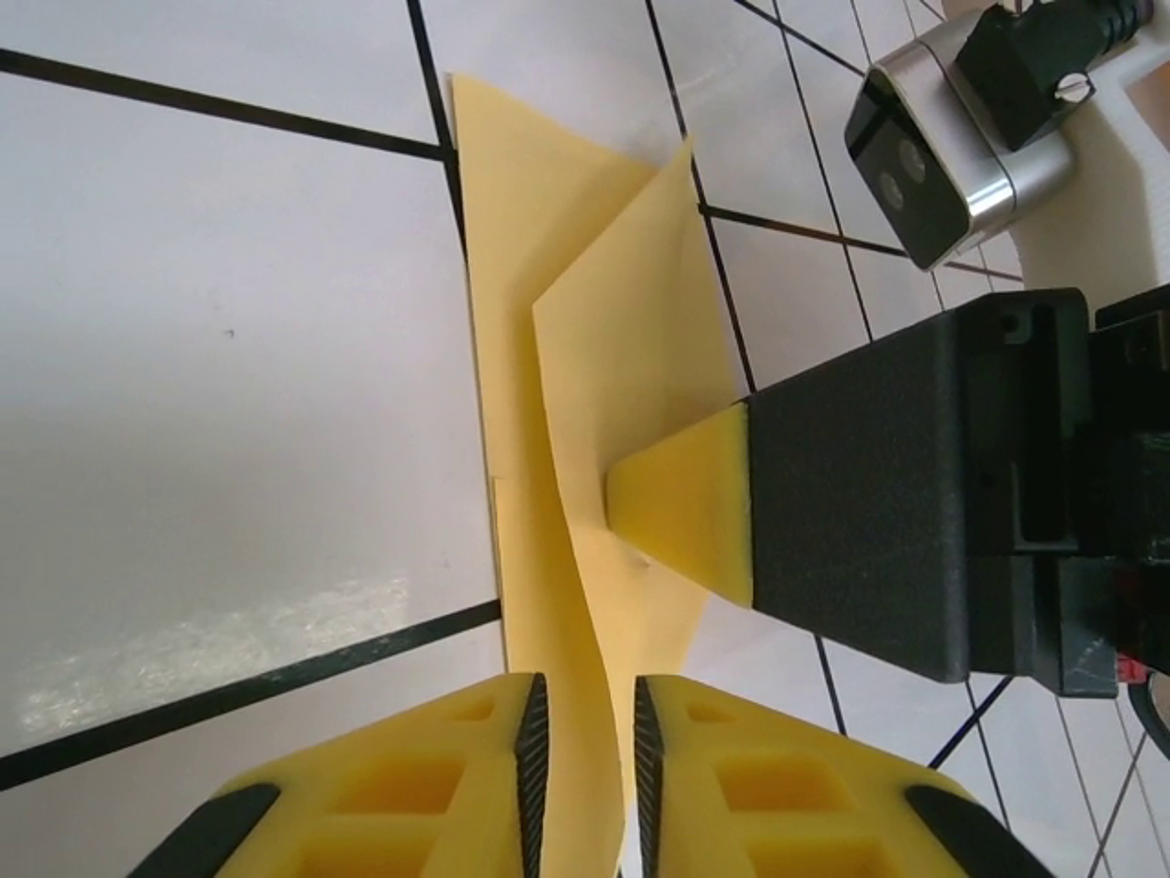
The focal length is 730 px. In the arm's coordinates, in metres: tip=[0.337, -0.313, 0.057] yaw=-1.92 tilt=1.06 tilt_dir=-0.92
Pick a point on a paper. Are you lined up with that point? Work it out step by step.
Paper: at (574, 220)
Going straight down, the gripper lands at: (403, 708)
Error right in the image: about 0.035 m
Error up in the image: about 0.119 m
Image right, in the arm's axes = (cos(yaw), sin(yaw)) = (cos(-1.92), sin(-1.92)) = (-0.342, -0.940)
Image up, in the arm's axes = (-sin(yaw), cos(yaw)) = (0.940, -0.342)
Move = error right * image right + error up * image up = 0.035 * (-0.342, -0.940) + 0.119 * (0.940, -0.342) = (0.100, -0.074) m
New position = tip + move = (0.337, -0.313) + (0.100, -0.074) = (0.437, -0.387) m
Distance to move = sqrt(0.100^2 + (-0.074)^2) = 0.124 m
Lined up (within 0.02 m)? 0.124 >= 0.02, so no
